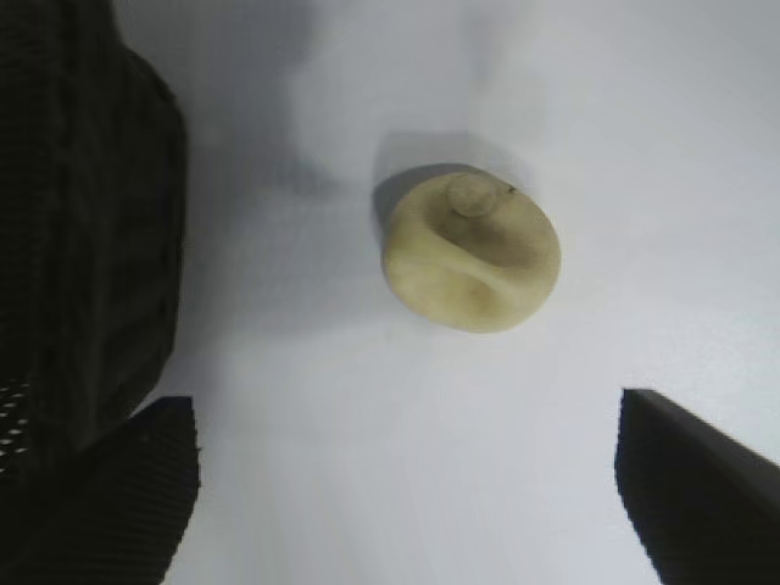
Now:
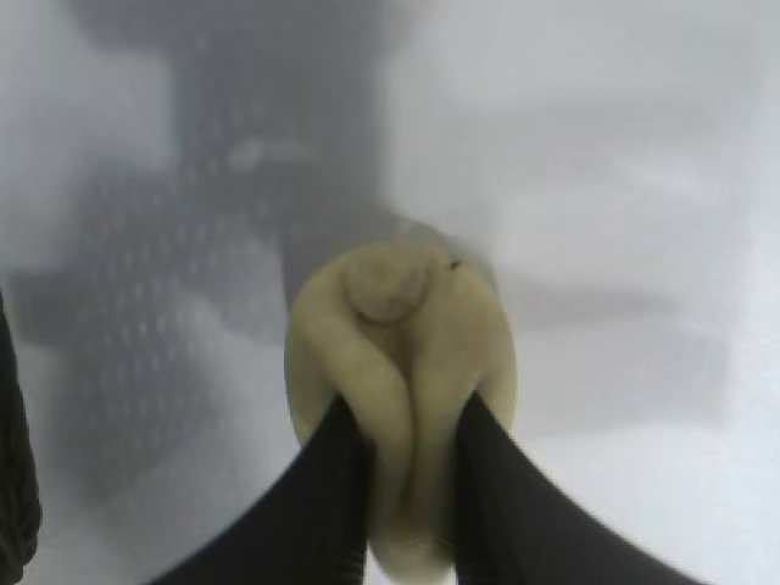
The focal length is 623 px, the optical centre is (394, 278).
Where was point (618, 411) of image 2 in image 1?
[585, 305]
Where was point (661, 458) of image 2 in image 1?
[607, 337]
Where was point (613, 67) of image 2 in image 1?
[606, 99]
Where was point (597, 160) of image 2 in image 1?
[591, 151]
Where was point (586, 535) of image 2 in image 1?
on the gripper
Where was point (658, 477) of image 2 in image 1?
[604, 348]
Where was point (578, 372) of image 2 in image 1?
[564, 279]
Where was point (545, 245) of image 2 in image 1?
[554, 198]
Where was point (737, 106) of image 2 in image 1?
[672, 131]
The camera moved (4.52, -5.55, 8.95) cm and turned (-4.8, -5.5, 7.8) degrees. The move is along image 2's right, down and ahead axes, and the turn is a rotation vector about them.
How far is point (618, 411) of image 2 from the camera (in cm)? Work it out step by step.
In image 1: (585, 305)
Lens distortion: small
Corrected for the turn = (585, 305) rotated by (4.8, 5.5, -7.8) degrees = (651, 222)
Parallax in y = 222 − 411 = -189 px
Pixels from centre = 222 − 278 = -56 px
Depth = (focal length × move down − pixels from centre × move ahead) / parallax = (623 × (-5.55) − (-56) × 8.95) / (-189) = (-3457.65 − (-501.2)) / (-189) = -2956.45 / (-189) = 15.6 cm
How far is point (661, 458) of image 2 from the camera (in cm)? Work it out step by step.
In image 1: (607, 337)
Lens distortion: small
Corrected for the turn = (607, 337) rotated by (4.8, 5.5, -7.8) degrees = (678, 251)
Parallax in y = 251 − 458 = -207 px
Pixels from centre = 251 − 278 = -27 px
Depth = (focal length × move down − pixels from centre × move ahead) / parallax = (623 × (-5.55) − (-27) × 8.95) / (-207) = (-3457.65 − (-241.65)) / (-207) = -3216 / (-207) = 15.5 cm
